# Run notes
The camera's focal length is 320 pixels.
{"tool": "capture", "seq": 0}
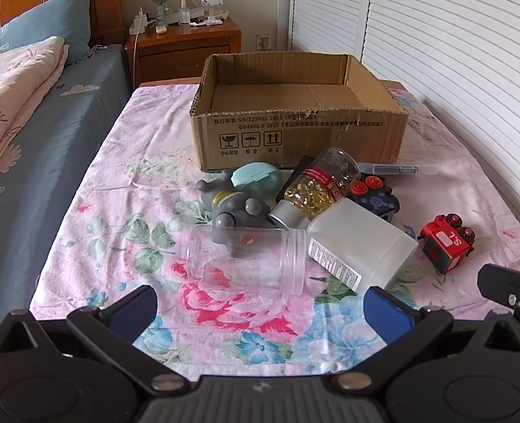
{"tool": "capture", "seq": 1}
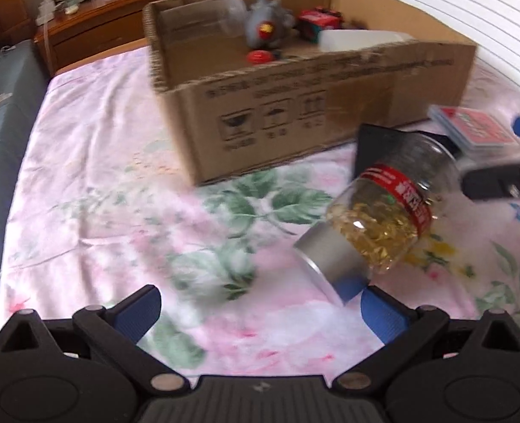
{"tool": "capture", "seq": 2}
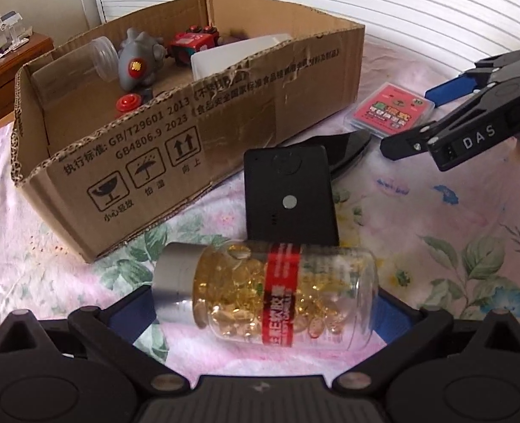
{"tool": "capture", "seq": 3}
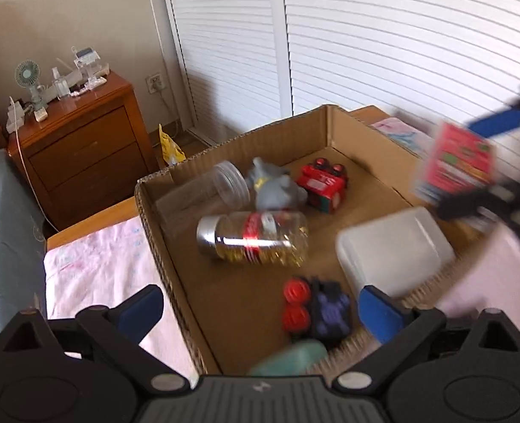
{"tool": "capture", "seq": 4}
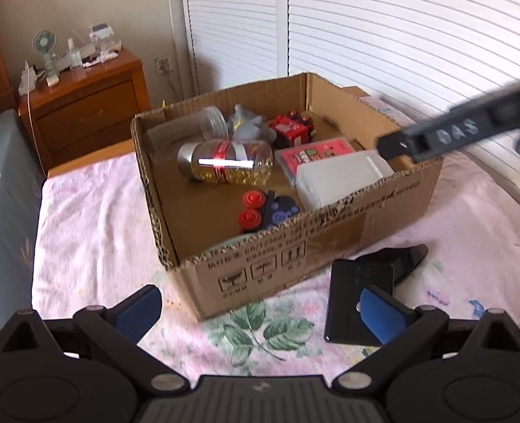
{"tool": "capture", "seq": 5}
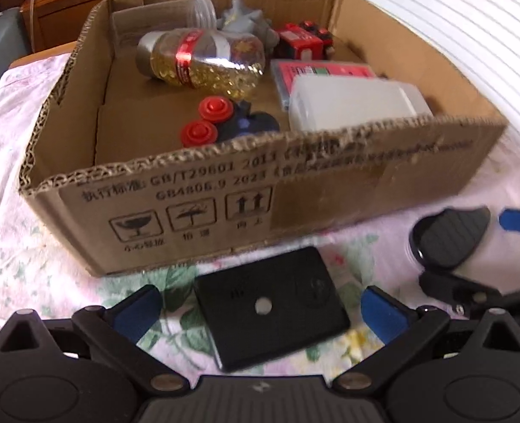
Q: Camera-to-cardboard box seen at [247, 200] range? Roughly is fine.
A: Around 131 mm.
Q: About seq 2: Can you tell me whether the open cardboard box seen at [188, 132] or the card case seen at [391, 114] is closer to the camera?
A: The open cardboard box.
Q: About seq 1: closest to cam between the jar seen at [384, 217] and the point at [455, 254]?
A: The jar seen at [384, 217].
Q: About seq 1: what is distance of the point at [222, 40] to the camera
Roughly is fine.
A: Around 323 mm.
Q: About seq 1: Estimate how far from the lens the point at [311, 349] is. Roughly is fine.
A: Around 145 mm.
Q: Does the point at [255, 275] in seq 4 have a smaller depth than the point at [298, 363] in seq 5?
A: No.
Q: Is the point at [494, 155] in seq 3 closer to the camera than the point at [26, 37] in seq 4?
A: Yes.
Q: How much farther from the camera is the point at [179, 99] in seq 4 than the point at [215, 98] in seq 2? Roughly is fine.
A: 1399 mm.
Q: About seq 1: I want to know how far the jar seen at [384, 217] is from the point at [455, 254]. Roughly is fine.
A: Around 83 mm.
